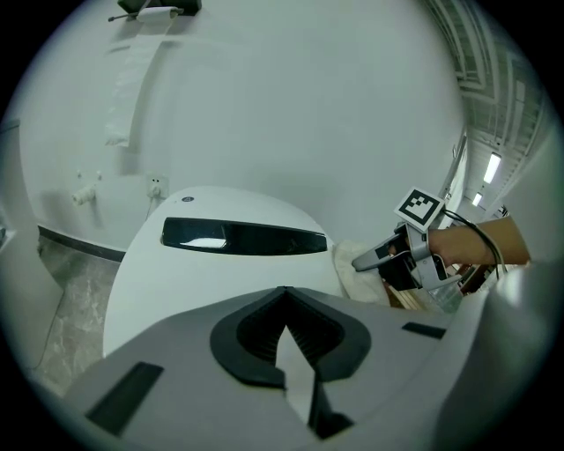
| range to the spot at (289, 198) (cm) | 52.5 |
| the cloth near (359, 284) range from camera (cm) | 20.6 |
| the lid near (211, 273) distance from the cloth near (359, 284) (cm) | 23.7 |
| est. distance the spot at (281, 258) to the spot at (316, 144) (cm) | 42.8 |
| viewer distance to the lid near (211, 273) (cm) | 14.6 |
